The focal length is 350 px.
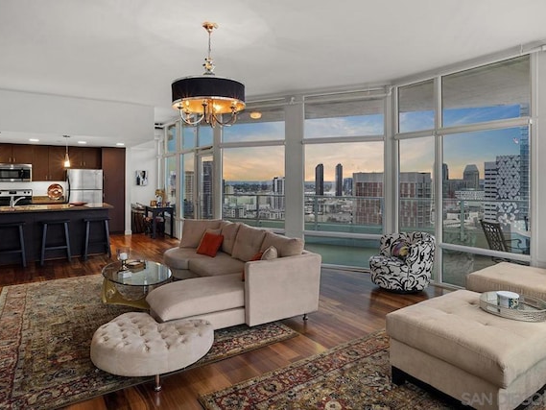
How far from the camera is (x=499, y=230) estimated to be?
447 centimetres

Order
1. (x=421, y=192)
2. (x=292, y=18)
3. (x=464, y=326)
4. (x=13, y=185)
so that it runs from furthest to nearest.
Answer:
1. (x=13, y=185)
2. (x=421, y=192)
3. (x=292, y=18)
4. (x=464, y=326)

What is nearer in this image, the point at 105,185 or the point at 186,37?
the point at 186,37

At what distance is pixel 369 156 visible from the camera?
590cm

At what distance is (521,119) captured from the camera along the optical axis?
4.16 metres

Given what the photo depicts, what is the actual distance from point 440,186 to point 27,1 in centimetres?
520

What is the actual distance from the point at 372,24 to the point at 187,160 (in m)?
6.02

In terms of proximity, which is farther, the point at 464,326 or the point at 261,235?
the point at 261,235

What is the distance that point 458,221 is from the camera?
4941 millimetres

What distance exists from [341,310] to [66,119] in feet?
19.5

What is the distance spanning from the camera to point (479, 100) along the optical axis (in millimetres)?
4623

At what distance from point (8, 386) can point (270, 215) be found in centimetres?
477

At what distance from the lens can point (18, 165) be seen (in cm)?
866

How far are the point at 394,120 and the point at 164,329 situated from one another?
4634 millimetres

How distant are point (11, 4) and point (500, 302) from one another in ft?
15.4

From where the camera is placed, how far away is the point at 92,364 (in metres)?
2.84

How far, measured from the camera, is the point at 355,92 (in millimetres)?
5855

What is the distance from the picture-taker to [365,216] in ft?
19.6

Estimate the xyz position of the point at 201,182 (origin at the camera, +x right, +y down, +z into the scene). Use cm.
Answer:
(-158, -49, 792)

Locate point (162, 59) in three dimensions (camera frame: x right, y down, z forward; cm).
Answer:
(-141, -187, 455)

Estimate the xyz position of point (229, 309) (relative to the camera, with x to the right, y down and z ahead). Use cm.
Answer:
(-42, 101, 342)

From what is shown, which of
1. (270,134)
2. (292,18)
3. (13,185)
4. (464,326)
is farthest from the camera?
(13,185)

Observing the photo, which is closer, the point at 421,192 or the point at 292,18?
the point at 292,18
